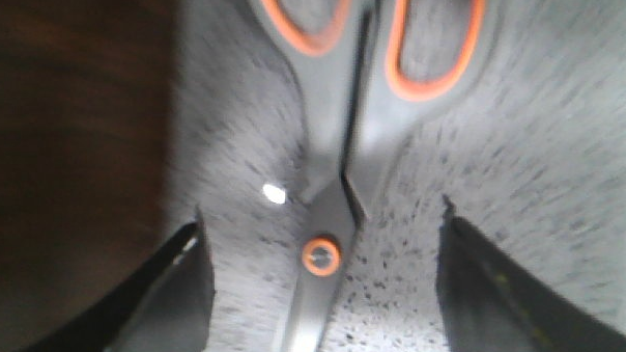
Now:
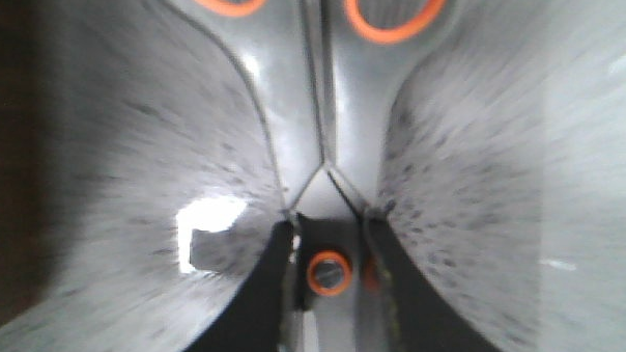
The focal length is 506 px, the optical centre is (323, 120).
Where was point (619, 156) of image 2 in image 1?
out of view
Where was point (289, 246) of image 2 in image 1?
on the gripper
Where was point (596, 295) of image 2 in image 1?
out of view
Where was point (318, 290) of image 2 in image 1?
on the gripper
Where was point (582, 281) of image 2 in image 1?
out of view
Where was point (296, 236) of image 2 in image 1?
on the gripper
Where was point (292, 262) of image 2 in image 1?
on the gripper
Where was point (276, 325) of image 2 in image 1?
on the gripper
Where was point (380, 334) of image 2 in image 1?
on the gripper
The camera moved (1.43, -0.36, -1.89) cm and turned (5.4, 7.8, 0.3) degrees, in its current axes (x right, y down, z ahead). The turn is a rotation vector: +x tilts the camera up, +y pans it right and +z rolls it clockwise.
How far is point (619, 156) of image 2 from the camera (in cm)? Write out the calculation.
In image 1: out of view, so can't triangulate
Depth by eye ≈ 17.1 cm
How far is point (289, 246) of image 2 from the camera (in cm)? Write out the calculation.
In image 1: it moves with the camera, so can't triangulate
Depth by eye ≈ 9.9 cm
